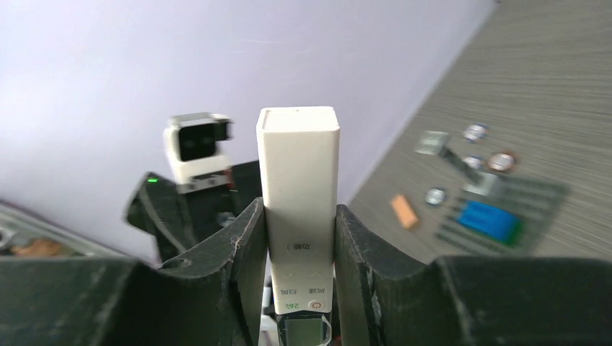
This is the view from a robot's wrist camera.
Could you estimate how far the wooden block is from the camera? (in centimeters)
53.7 centimeters
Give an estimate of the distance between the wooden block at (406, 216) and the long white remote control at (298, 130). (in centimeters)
47.4 centimeters
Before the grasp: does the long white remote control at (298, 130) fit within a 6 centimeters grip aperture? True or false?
True
